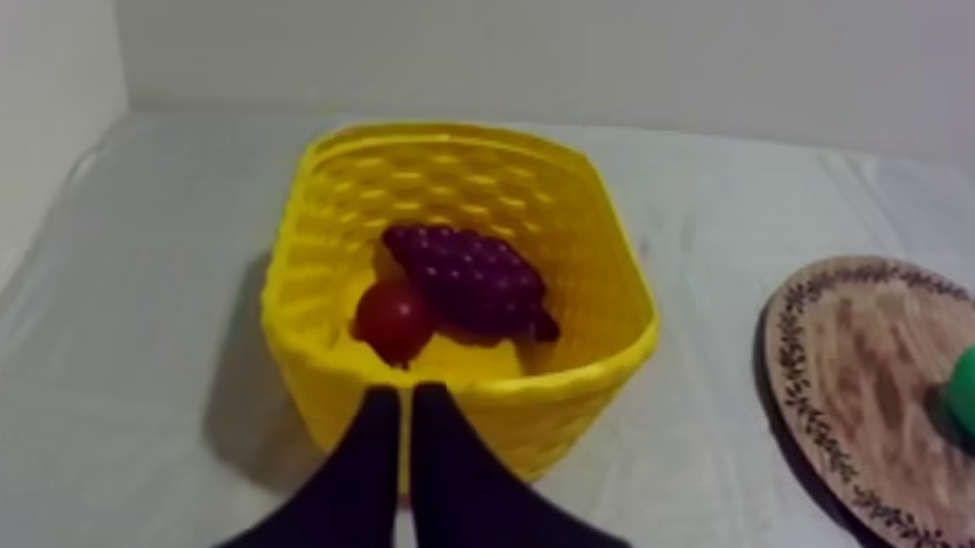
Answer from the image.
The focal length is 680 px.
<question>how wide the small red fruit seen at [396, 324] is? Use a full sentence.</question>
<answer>The small red fruit seen at [396, 324] is approximately 1.9 in in width.</answer>
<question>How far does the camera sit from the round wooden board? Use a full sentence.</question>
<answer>Looking through the camera, the round wooden board is about 16.6 in away.</answer>
